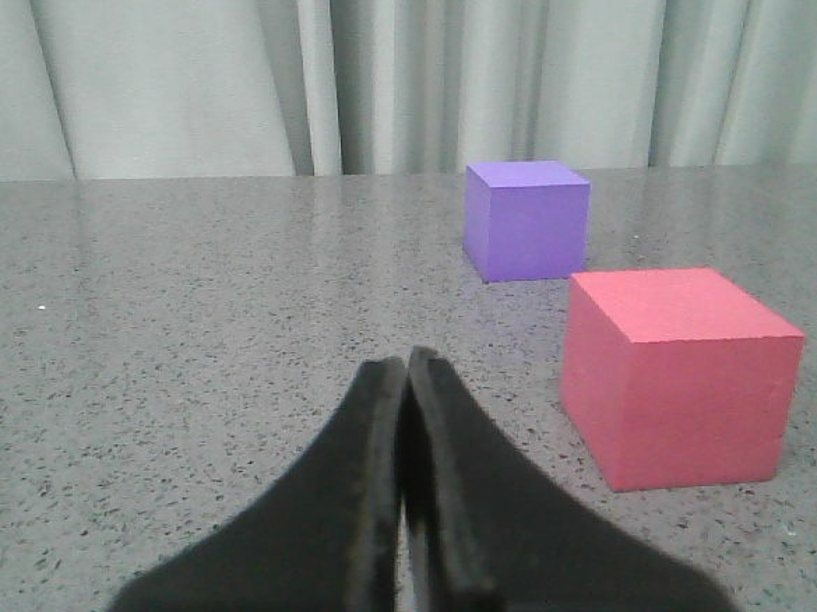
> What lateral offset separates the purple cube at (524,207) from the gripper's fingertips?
7.5 cm to the right.
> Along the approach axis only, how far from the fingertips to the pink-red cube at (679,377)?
Roughly 10.4 cm ahead of the tips.
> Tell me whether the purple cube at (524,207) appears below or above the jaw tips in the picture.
In the picture, the purple cube at (524,207) is above the jaw tips.
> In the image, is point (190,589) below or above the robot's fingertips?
Point (190,589) appears below the robot's fingertips in the image.
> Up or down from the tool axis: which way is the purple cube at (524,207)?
For pointing at the purple cube at (524,207), the required vertical shift in the gripper's frame is down.
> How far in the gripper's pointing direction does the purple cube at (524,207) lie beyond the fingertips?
About 28.7 cm.
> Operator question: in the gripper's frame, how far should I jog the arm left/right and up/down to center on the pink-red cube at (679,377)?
You'd move 9.5 cm to the right and 5.0 cm down.
